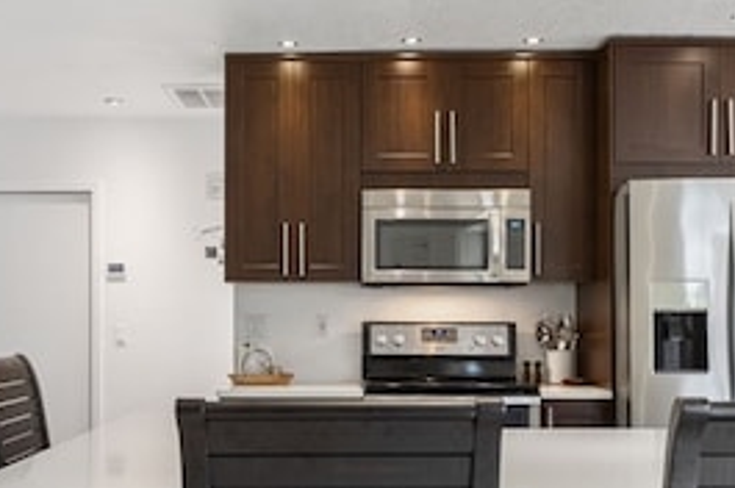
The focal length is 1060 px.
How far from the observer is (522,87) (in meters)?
4.81

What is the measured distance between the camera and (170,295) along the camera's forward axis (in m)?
6.02

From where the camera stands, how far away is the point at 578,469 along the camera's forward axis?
1.90 metres

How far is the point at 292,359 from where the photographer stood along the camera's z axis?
17.0ft

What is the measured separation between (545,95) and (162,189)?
2.36m

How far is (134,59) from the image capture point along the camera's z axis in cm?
481

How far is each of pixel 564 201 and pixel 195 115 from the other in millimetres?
2306

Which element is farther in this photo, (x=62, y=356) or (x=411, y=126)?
(x=62, y=356)

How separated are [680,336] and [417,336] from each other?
1242mm

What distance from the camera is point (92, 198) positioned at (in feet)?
19.9

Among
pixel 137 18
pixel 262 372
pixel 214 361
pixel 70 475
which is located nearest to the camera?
pixel 70 475

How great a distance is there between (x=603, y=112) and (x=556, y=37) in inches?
16.2

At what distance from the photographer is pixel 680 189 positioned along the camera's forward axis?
172 inches

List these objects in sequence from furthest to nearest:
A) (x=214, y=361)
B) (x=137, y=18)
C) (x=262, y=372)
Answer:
(x=214, y=361)
(x=262, y=372)
(x=137, y=18)

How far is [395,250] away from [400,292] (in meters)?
0.42

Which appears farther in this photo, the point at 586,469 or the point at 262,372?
the point at 262,372

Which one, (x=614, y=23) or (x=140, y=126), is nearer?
(x=614, y=23)

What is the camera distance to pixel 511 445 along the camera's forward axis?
2324 mm

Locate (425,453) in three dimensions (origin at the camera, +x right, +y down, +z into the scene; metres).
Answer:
(0.08, 0.29, 1.42)

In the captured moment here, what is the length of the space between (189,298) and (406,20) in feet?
7.87

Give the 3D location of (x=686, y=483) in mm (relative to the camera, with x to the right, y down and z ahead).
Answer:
(418, 316, 1385)

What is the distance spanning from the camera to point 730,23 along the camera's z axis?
444 centimetres

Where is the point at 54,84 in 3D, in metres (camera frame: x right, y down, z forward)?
(-1.56, -0.79, 5.28)
